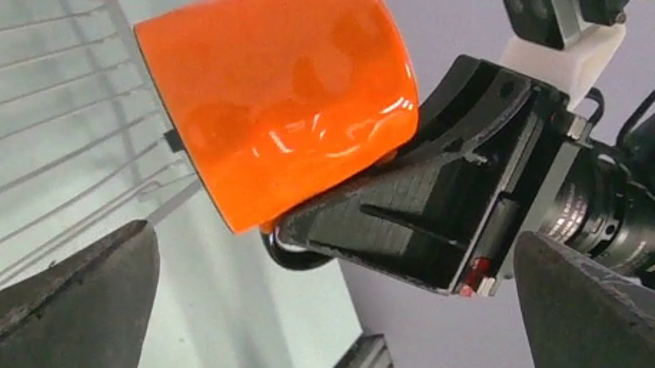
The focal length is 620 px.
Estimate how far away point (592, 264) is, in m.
0.115
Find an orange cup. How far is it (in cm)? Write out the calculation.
Location: (276, 57)
Edges: (180, 136), (395, 28)
Size in pixels = sqrt((395 - 180)^2 + (136 - 28)^2) = 241 px
Real size: about 8.3 cm
Depth = focal length * real size / size in pixels = 620 * 8.3 / 241 = 21.4 cm
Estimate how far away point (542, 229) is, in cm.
27.8
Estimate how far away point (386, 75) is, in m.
0.217
